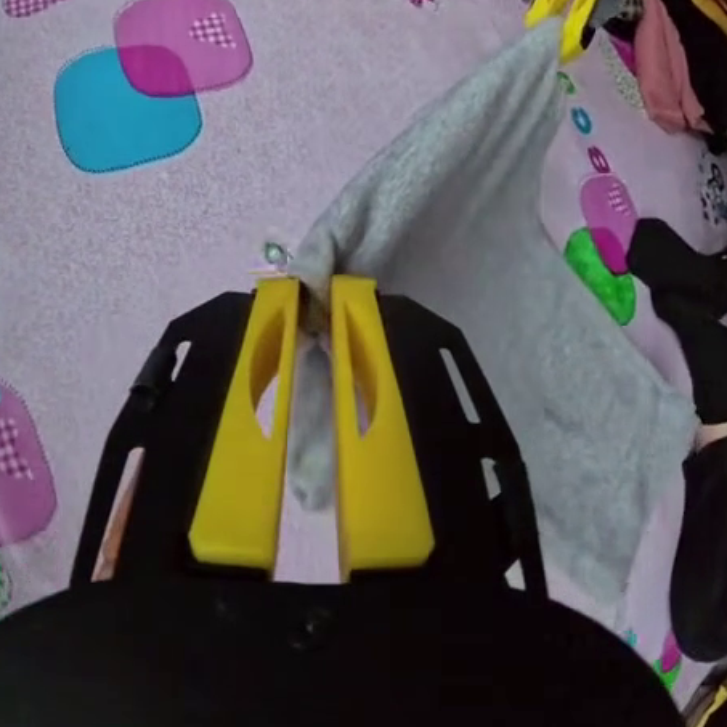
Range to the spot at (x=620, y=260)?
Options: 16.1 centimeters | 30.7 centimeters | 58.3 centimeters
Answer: 58.3 centimeters
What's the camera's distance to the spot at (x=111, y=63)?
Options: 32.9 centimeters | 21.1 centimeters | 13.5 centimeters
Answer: 32.9 centimeters
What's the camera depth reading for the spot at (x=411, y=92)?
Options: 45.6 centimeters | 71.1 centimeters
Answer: 45.6 centimeters
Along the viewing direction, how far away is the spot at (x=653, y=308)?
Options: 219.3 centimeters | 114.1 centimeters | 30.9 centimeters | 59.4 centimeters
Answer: 59.4 centimeters
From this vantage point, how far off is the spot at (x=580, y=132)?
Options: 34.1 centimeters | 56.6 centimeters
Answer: 56.6 centimeters
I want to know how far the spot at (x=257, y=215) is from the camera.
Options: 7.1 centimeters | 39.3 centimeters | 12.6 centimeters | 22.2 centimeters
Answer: 39.3 centimeters
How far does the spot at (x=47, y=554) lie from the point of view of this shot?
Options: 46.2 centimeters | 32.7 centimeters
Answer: 32.7 centimeters
